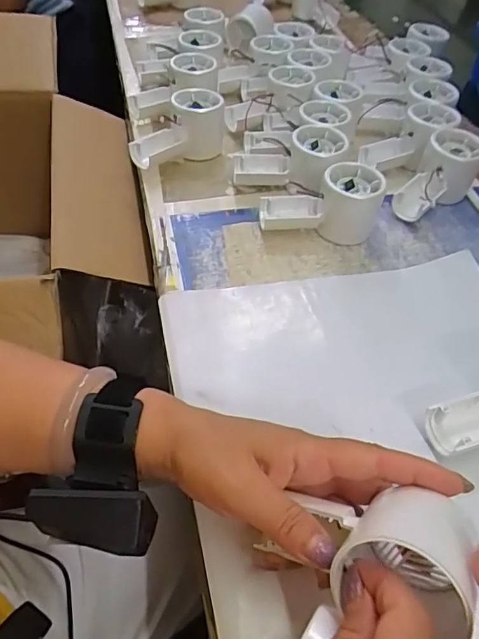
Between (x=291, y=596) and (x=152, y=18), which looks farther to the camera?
(x=152, y=18)

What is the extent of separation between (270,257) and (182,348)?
0.435ft

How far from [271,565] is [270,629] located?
0.112 feet

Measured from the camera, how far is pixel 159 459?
276mm

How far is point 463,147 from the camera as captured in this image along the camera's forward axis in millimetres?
513

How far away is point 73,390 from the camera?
294 mm

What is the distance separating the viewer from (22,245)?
747 millimetres

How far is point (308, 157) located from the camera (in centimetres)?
49.5

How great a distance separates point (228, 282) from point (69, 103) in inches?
14.00

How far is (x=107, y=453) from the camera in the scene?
0.927ft

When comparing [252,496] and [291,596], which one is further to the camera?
[291,596]

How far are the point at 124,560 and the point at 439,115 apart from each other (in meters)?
0.57

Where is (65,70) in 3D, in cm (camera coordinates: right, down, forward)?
(-41.3, -59.1, 116.7)

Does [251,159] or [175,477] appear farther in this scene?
[251,159]

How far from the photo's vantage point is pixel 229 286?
1.417 feet

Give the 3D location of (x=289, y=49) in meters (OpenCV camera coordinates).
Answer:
(0.064, -0.347, 0.631)

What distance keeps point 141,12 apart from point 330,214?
61.1 centimetres

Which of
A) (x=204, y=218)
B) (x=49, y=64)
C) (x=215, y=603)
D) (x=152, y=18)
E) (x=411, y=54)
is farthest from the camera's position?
(x=152, y=18)

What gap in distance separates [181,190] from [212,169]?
0.170 ft

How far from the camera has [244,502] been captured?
0.24 m

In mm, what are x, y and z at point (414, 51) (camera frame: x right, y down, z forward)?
(233, -357, 653)

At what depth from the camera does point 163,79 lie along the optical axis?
2.002 ft

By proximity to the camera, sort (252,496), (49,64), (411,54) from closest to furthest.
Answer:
(252,496)
(411,54)
(49,64)
